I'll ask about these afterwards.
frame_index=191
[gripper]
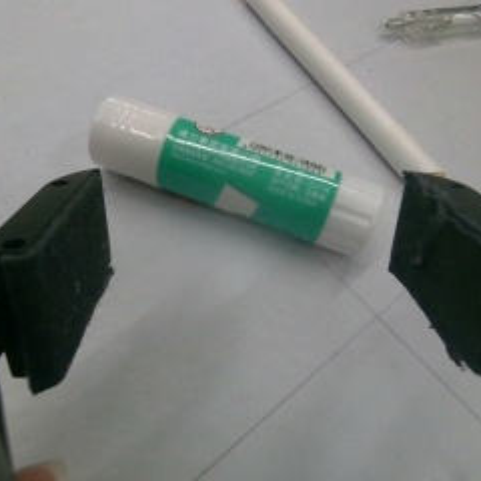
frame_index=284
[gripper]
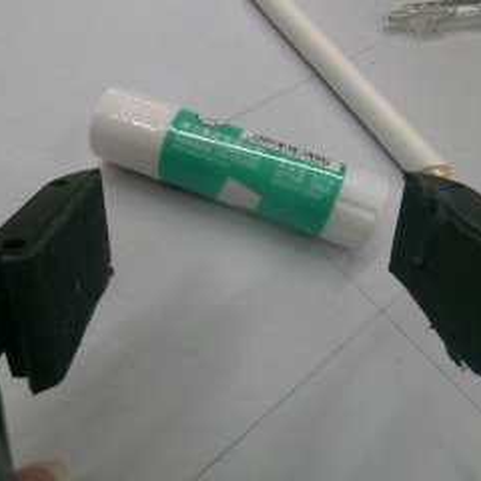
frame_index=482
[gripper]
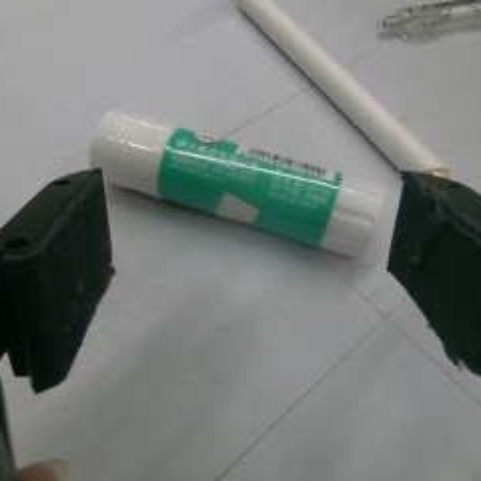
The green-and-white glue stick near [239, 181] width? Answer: around 2.3cm
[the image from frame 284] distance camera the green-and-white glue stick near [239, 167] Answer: around 13.5cm
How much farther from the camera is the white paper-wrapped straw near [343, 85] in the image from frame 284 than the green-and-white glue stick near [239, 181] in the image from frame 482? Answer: 4.4cm
